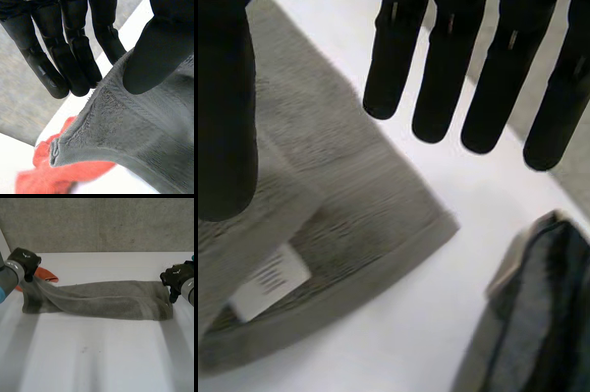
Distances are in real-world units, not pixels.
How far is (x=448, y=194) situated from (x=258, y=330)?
0.225m

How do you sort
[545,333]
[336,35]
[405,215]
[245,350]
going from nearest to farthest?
[245,350], [545,333], [405,215], [336,35]

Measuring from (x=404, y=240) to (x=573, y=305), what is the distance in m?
0.124

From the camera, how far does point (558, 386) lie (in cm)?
22.8

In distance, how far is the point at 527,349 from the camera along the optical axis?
24.1 cm

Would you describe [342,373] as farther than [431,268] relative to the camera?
No

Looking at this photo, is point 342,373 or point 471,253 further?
point 471,253

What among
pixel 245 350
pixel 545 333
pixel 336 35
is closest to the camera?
pixel 245 350

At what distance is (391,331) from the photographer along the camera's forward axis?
0.248 m

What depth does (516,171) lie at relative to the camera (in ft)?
1.697

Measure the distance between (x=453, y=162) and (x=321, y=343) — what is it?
0.257 metres

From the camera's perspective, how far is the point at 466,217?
37.2cm

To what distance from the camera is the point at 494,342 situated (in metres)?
0.298

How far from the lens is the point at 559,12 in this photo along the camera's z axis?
52.6 cm

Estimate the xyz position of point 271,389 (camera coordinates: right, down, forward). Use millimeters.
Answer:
(-57, 91, 187)

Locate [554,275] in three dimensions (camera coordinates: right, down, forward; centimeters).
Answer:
(12.1, 6.0, 29.9)

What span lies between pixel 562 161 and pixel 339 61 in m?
0.364

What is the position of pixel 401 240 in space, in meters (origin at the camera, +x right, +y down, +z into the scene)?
(0.005, 0.034, 0.300)

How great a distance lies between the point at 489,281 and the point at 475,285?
0.069ft

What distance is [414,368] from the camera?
0.795 ft

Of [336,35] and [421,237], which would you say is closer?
[421,237]

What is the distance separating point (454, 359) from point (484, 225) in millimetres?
150

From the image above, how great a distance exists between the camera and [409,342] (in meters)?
0.251
